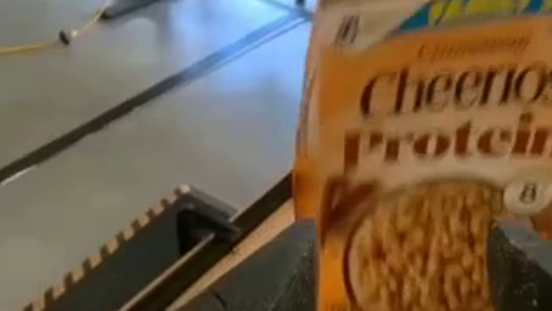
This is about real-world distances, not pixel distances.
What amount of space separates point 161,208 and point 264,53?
1147 millimetres

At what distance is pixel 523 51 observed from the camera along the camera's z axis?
337 mm

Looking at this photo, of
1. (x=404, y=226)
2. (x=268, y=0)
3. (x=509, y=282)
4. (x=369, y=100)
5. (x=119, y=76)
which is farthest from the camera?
(x=268, y=0)

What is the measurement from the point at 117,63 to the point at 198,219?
2.103 meters

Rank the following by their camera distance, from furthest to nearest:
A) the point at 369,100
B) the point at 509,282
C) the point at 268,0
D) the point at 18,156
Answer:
the point at 268,0
the point at 18,156
the point at 369,100
the point at 509,282

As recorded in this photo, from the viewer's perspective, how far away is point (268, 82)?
8.545 ft

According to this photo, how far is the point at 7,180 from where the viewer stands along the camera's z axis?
202.5cm

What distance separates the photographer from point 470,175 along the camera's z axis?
0.387 metres

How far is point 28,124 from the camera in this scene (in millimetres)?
2267

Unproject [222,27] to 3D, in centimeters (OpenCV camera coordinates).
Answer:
(-26.7, -66.9, 298.2)

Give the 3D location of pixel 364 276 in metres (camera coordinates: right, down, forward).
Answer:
(0.069, 0.093, 0.431)

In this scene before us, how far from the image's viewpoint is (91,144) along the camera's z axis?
2.201 meters

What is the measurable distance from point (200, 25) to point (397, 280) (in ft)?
8.886

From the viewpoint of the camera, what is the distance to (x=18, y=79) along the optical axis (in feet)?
8.218

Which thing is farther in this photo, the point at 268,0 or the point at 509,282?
the point at 268,0

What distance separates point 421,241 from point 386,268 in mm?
34

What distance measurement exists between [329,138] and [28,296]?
5.031 feet

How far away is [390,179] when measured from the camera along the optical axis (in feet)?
1.281

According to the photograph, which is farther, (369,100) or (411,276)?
(411,276)

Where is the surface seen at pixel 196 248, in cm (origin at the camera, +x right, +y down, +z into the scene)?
(-8.9, 10.8, 67.4)

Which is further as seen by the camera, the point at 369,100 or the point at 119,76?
the point at 119,76

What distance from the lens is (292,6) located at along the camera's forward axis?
3.234m

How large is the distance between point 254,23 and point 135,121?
101.2 centimetres
